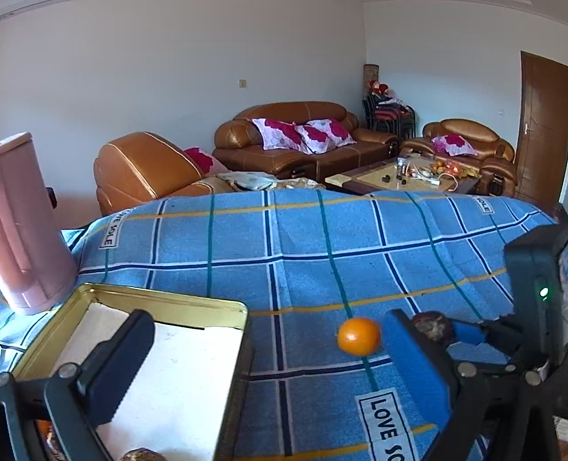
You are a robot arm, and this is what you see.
Prompt: is the surface at (93, 127) nearer to camera compared to the surface at (173, 227)
Reply YES or NO.
Response: NO

Prompt: how far away is the surface at (119, 249) from the surface at (131, 138)
A rough figure will do.
Response: 1.14 meters

Prompt: How far away does the surface at (447, 183) sit from the point where this was shot? A rough figure will do.
Response: 1.60 meters

Prompt: Looking at this photo, what's the depth of the surface at (131, 138)? A rough figure will do.
Response: 1.19 meters

